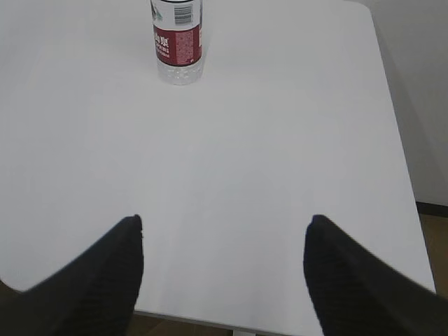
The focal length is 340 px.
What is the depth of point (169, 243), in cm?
34.6
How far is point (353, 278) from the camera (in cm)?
8.2
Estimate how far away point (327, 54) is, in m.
0.552
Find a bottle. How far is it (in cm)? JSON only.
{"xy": [176, 17], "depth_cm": 40.0}
